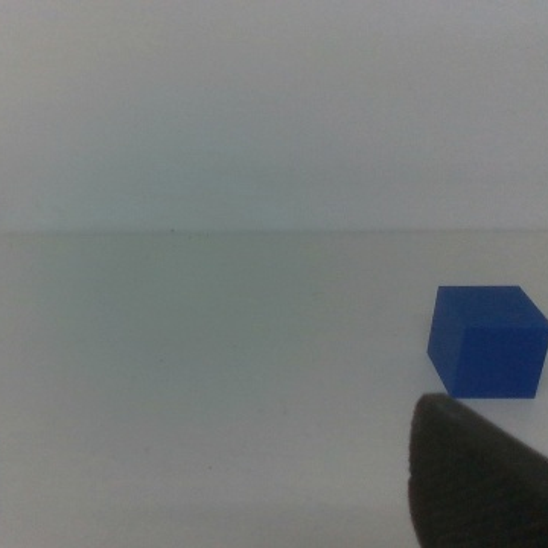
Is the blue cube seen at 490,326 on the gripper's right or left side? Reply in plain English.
In the photo, the blue cube seen at 490,326 is found to the right of the gripper.
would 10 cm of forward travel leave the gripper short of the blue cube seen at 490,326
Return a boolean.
True
